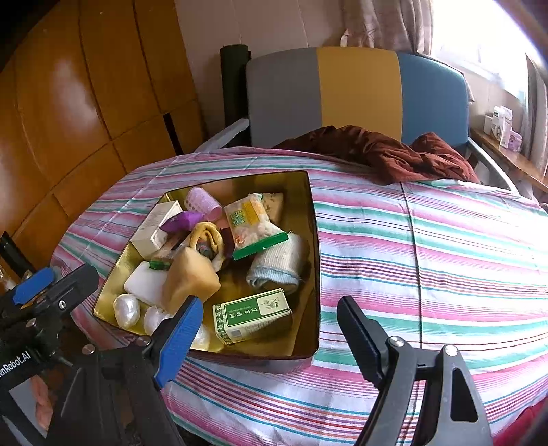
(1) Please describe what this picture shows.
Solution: A bin of mixed small items sits on a bed with a striped sheet, with black gripper parts visible at the edges of the view.
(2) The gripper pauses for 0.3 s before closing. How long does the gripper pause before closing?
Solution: It pauses for 0.3 s.
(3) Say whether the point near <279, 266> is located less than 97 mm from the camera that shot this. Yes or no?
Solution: no
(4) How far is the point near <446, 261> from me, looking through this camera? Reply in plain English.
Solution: The image puts the point near <446, 261> at a depth of 216 mm.
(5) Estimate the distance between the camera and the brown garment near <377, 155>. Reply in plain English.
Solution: The brown garment near <377, 155> is at a depth of 350 mm.
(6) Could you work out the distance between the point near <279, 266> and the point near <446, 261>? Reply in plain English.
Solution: The segment joining the point near <279, 266> and the point near <446, 261> has a length of 237 mm.
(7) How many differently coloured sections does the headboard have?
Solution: The headboard has three differently coloured sections.
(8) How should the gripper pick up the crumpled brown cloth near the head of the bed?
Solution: Pinch a raised fold of the cloth and lift it slowly so it doesn't slip or snag.
